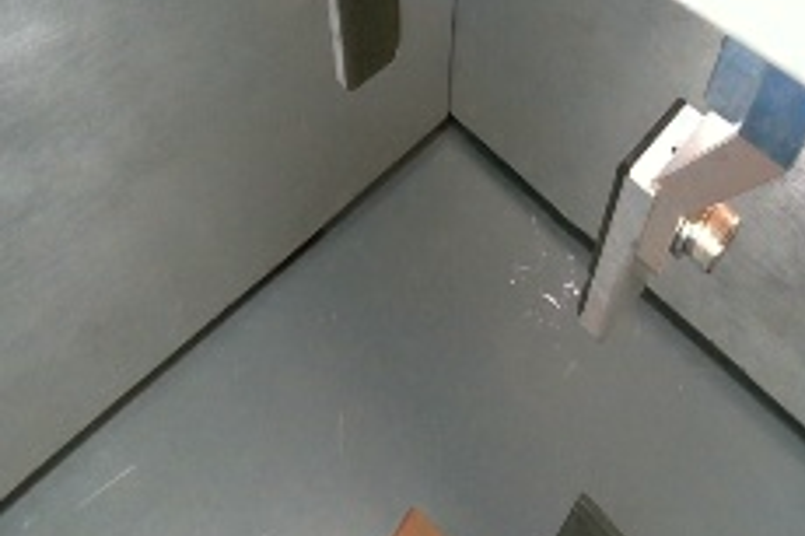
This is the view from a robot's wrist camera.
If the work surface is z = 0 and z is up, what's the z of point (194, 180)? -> 5.2 centimetres.
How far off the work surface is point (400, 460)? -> 0.0 centimetres.
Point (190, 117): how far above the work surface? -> 7.0 centimetres.
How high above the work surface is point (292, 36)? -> 7.3 centimetres.
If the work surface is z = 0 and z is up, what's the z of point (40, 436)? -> 1.6 centimetres.
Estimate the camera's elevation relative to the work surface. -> 27.9 centimetres.
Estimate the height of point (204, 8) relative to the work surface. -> 9.7 centimetres.
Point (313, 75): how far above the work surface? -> 5.7 centimetres.
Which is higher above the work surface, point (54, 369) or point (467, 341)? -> Point (54, 369).
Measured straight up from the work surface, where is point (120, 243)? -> 4.9 centimetres.
